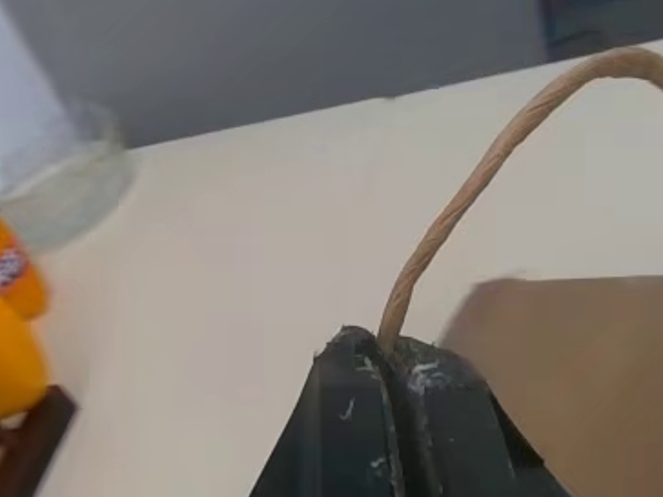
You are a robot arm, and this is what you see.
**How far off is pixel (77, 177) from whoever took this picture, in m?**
The camera is 0.619 meters from pixel (77, 177).

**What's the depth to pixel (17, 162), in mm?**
Pixel (17, 162) sits about 688 millimeters away.

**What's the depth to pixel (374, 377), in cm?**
Maybe 7.9 centimeters.

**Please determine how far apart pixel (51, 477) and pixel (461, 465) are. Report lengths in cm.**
I get 40.8 centimeters.

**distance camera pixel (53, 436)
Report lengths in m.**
Pixel (53, 436) sits about 0.426 meters away.

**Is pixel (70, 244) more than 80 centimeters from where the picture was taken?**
No.

